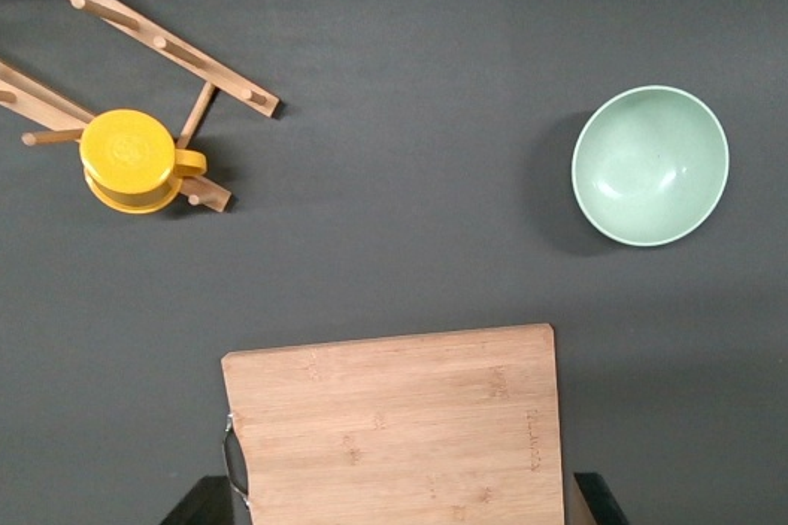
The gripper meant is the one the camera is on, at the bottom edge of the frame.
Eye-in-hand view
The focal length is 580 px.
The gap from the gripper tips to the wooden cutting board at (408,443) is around 0.438m.
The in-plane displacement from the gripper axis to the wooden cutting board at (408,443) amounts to 0.023m left and 0.129m down.
